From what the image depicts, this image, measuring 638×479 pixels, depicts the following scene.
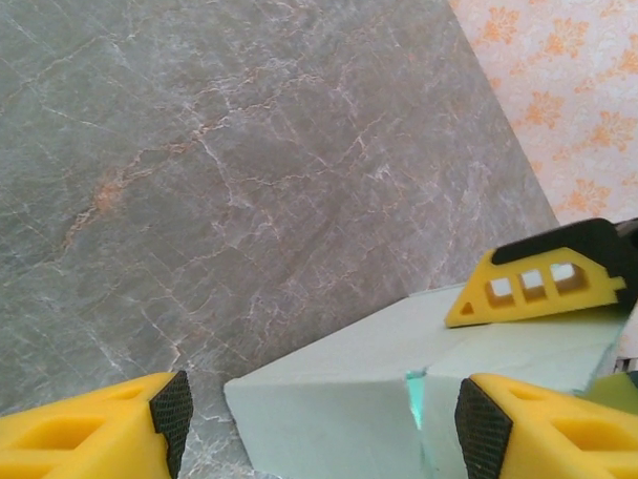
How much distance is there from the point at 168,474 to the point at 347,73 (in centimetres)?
32.6

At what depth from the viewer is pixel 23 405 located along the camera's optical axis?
0.455 ft

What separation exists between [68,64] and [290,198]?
0.129 metres

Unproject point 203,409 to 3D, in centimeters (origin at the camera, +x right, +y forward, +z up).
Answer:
(-5.0, 17.7, -7.3)

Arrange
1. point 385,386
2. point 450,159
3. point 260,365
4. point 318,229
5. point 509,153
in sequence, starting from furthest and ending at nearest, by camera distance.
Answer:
point 509,153
point 450,159
point 318,229
point 260,365
point 385,386

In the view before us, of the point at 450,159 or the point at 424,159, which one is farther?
the point at 450,159

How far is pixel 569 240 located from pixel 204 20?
24.0 centimetres

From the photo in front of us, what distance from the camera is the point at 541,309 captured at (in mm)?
138

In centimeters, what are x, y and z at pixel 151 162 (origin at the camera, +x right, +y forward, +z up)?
(-8.1, 20.0, 3.8)

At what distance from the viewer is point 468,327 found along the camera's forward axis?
5.93 inches

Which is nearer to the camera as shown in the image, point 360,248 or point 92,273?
point 92,273

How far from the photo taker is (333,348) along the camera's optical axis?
0.612ft

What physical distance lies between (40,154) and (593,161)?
635 millimetres

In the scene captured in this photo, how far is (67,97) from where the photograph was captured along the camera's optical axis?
184 mm

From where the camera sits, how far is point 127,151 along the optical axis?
19.4 cm

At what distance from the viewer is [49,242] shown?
0.160 m

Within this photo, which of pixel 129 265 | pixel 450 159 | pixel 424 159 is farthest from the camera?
pixel 450 159

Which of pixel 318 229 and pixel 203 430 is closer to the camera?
pixel 203 430

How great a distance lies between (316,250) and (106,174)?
0.397 ft

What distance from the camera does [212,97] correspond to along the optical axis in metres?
0.239

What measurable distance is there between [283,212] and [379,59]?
8.92 inches

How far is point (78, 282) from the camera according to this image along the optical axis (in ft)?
0.532

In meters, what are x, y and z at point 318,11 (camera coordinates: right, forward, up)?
(0.000, 0.348, 0.193)
